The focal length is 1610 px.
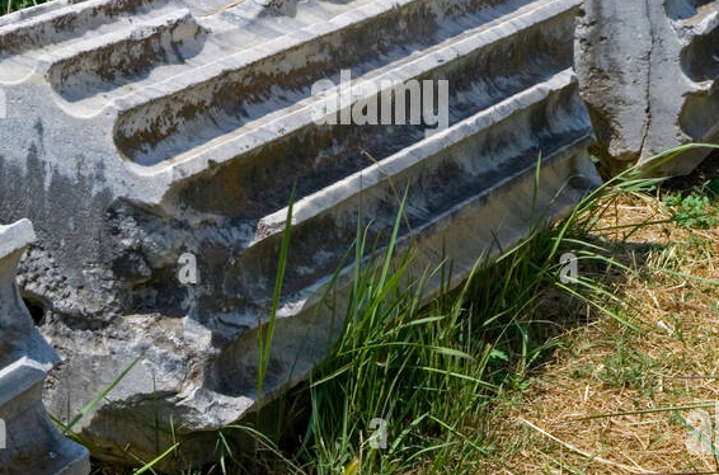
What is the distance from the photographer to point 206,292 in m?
2.88

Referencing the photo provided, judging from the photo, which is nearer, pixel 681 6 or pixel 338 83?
pixel 338 83

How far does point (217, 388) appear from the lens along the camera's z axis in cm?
292

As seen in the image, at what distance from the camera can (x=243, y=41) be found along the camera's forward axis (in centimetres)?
319

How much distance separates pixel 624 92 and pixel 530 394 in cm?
119

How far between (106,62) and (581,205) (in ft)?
4.82

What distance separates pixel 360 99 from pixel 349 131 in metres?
0.07

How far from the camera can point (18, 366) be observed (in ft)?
8.11

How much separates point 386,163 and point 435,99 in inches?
12.1

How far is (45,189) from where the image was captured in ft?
9.47

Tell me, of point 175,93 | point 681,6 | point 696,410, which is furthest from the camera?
point 681,6

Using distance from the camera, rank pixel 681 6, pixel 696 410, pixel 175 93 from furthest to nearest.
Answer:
pixel 681 6
pixel 696 410
pixel 175 93

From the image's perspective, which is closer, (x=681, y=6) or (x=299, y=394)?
(x=299, y=394)

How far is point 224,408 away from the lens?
114 inches

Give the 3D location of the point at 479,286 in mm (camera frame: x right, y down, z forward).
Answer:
(279, 113, 3746)

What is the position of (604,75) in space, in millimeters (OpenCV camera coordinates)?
(675, -447, 4421)

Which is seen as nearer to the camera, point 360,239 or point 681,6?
point 360,239

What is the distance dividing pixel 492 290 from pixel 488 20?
0.64 metres

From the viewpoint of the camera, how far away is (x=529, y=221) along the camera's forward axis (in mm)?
3777

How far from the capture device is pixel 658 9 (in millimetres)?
4275

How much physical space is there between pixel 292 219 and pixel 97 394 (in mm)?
478

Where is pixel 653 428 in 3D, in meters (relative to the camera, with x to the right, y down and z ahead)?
(0.62, 0.40, 3.43)

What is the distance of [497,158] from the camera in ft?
12.1
